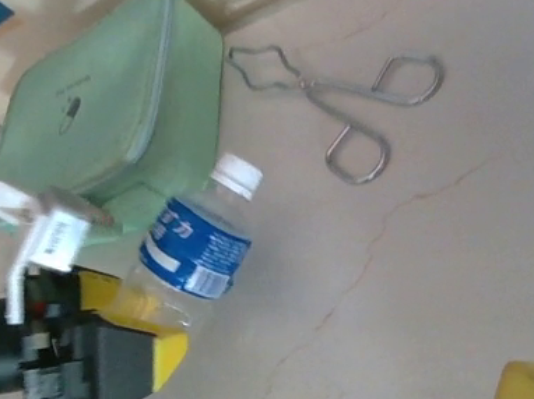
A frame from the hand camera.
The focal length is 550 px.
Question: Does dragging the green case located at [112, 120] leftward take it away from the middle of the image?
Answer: Yes

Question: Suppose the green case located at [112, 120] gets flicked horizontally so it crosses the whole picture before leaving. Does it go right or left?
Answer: Right

